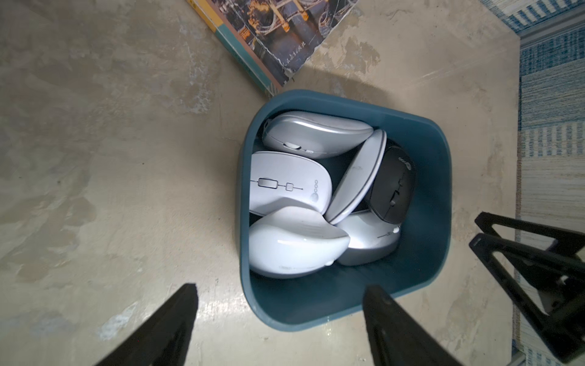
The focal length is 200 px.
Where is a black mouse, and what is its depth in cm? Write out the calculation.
Position in the image: (388, 196)
Endpoints: (380, 218), (407, 155)
Apparent size = √((407 - 380)² + (218 - 155)²) = 69 px
True size ≈ 8.1 cm
Depth = focal length · true size / apparent size = 200 · 8.1 / 69 = 23.5 cm
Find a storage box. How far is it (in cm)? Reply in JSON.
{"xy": [295, 304], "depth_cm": 16.4}
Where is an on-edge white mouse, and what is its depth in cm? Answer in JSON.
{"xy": [297, 244], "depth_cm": 16.0}
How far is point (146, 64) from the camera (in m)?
0.159
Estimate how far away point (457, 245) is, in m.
0.364
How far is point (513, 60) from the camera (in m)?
0.469
